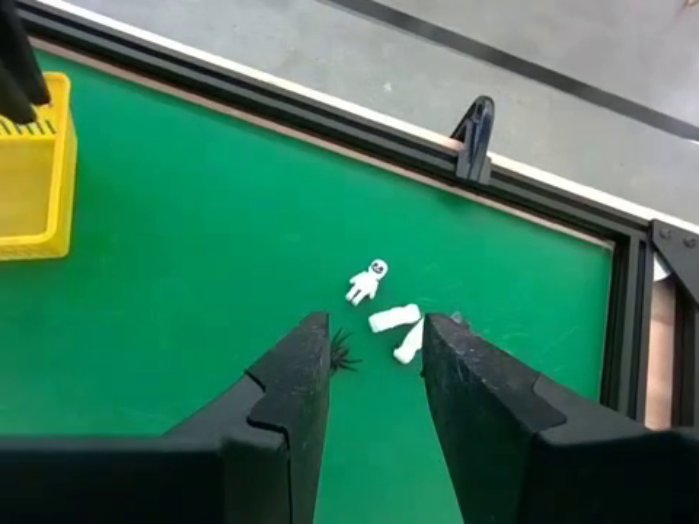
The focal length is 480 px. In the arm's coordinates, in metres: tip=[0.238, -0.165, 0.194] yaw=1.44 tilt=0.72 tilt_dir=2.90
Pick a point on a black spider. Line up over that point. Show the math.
Black spider: at (342, 363)
Where the gripper would land: (328, 399)
Gap right in the image ≈ 0.008 m
Gap up in the image ≈ 0.023 m
Image right, in the arm's axes = (cos(yaw), sin(yaw)) = (cos(1.44), sin(1.44)) = (0.130, 0.991)
Image up, in the arm's axes = (-sin(yaw), cos(yaw)) = (-0.991, 0.130)
Move = gap right × image right + gap up × image up = 0.008 × (0.130, 0.991) + 0.023 × (-0.991, 0.130) = (-0.022, 0.011) m
Target = tip + move = (0.238, -0.165) + (-0.022, 0.011) = (0.216, -0.154) m
Length of the move = √((-0.022)² + 0.011²) = 0.025 m
Already lined up (within 0.02 m)? 0.025 ≥ 0.02, so no
